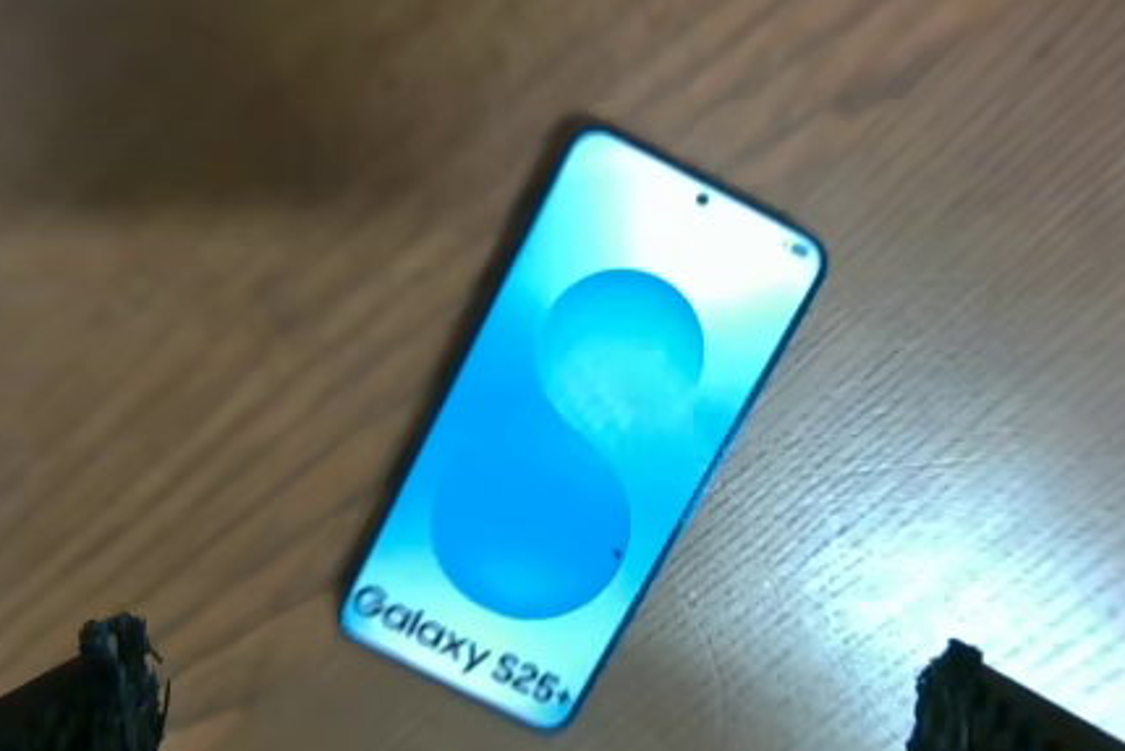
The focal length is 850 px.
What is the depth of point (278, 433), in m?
0.234
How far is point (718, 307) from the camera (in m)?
0.218
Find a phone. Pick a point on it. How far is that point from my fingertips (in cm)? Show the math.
Where the fingertips would meet: pixel (522, 704), depth ≈ 9.5 cm
Phone: pixel (663, 276), depth ≈ 21.7 cm
Ahead = object depth − fingertip depth = 21.7 − 9.5 = 12.2 cm
Right of the fingertips ≈ 3.4 cm
Down from the fingertips ≈ -6.6 cm
Straight-line distance = √(ahead² + right² + down²) = √(12.2² + 3.4² + (-6.6)²) = 14.3 cm
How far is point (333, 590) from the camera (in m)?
0.242
